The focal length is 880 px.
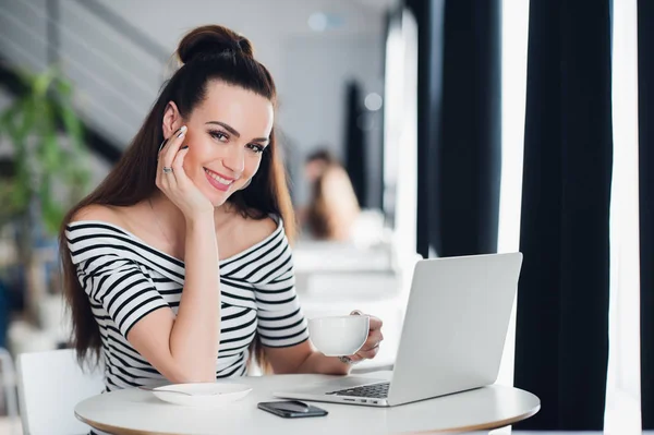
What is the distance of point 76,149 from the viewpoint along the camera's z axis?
6.27 metres

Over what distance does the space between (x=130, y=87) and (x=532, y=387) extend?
7761 mm

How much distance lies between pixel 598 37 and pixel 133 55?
792 cm

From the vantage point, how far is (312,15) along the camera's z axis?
33.0 ft

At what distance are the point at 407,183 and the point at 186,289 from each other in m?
3.75

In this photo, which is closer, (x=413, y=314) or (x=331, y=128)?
(x=413, y=314)

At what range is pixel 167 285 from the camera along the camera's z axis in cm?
179

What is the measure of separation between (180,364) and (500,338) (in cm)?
56

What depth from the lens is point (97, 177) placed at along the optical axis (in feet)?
29.0

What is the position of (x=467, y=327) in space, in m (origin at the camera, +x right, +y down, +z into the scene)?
(0.22, 0.18, 1.41)

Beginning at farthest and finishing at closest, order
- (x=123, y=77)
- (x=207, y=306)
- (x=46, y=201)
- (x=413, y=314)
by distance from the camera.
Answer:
(x=123, y=77) > (x=46, y=201) > (x=207, y=306) > (x=413, y=314)

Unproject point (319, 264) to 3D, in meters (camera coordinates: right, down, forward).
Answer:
(-0.04, 0.28, 5.20)

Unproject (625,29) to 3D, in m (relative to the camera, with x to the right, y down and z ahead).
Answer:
(0.60, -0.38, 1.77)

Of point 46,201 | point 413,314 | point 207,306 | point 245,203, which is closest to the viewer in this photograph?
point 413,314

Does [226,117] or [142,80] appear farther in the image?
[142,80]

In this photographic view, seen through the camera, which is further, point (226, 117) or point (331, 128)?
point (331, 128)

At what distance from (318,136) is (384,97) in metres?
1.98

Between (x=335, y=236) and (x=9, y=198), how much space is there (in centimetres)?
234

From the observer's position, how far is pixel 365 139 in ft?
30.5

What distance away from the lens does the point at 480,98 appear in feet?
8.74

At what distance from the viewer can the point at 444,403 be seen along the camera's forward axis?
1388mm

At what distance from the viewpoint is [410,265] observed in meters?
4.48

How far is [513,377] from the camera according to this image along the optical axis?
195cm
